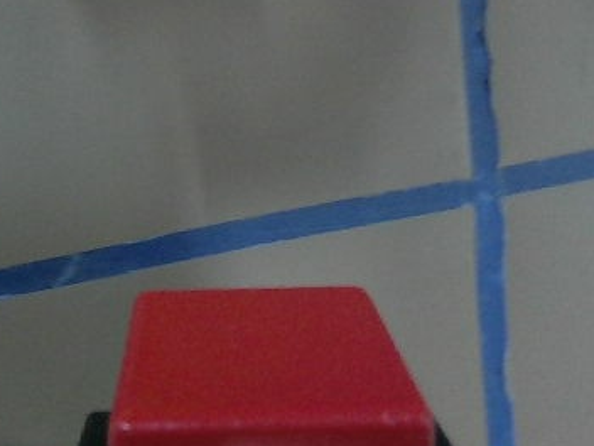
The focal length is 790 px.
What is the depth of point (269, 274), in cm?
26.3
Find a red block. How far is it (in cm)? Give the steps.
Location: (270, 435)
Opposite edges: (110, 431), (432, 431)
Span in the image = 432 - 110 = 322 px
Real span ≈ 5.0 cm
Distance from the camera = focal length * real span / span in the image = 790 * 5.0 / 322 = 12.3 cm
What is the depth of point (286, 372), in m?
0.14
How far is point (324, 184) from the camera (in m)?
0.26
